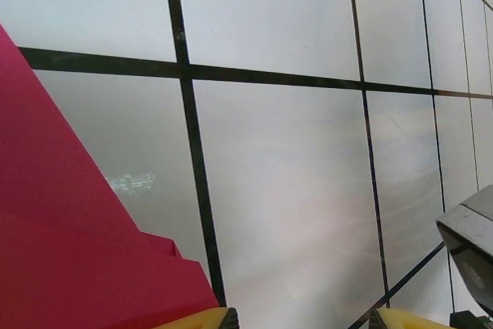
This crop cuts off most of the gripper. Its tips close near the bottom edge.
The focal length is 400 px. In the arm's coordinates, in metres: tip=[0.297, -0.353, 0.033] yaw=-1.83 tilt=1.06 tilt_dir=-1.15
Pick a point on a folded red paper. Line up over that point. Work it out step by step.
Folded red paper: at (59, 241)
Going straight down, the gripper lands at: (226, 312)
Gap right in the picture ≈ -0.046 m
Gap up in the picture ≈ 0.020 m
Picture right, in the arm's axes = (cos(yaw), sin(yaw)) = (cos(-1.83), sin(-1.83)) = (-0.256, -0.967)
Picture up, in the arm's axes = (-sin(yaw), cos(yaw)) = (0.967, -0.256)
Move = gap right * picture right + gap up * picture up = -0.046 * (-0.256, -0.967) + 0.020 * (0.967, -0.256) = (0.031, 0.039) m
New position = tip + move = (0.297, -0.353) + (0.031, 0.039) = (0.328, -0.314) m
Length of the move = sqrt(0.031^2 + 0.039^2) = 0.050 m
Lined up before the move (within 0.02 m)? 0.050 >= 0.02, so no
